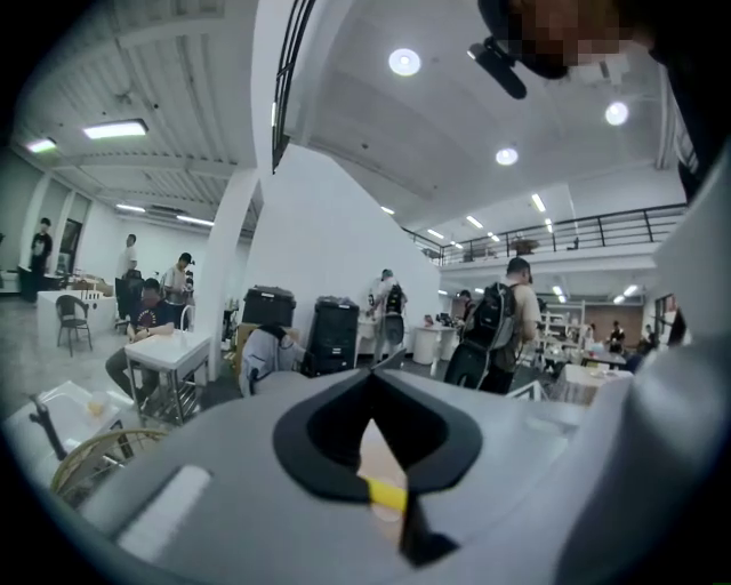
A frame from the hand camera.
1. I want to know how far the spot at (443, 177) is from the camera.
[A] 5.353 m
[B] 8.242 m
[A]
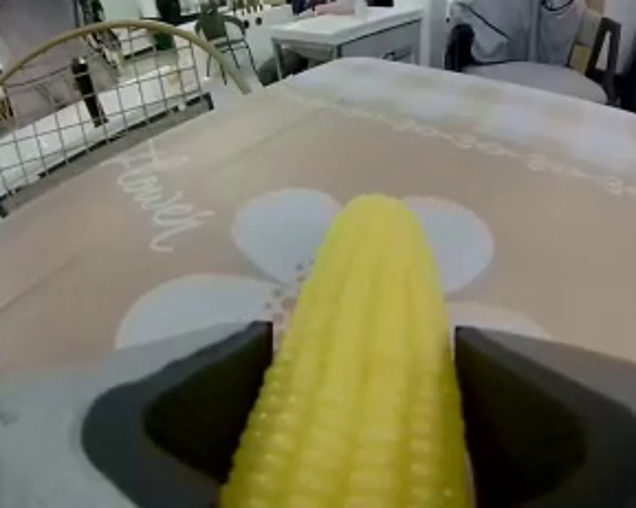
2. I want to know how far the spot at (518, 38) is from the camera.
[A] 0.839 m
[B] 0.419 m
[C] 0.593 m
[A]
